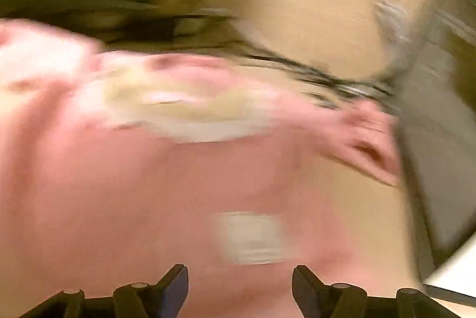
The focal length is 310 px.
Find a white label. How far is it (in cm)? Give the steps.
Pixel: (254, 238)
Edges: (250, 213), (256, 264)
Apparent size = √((256 - 250)² + (264 - 213)²) = 51 px
True size ≈ 4.0 cm
Depth = focal length × true size / apparent size = 310 × 4.0 / 51 = 24.3 cm
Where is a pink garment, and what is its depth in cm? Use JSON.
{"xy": [61, 199], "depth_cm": 20.8}
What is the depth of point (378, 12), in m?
0.422
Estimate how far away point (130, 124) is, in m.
0.272
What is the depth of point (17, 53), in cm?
30.5
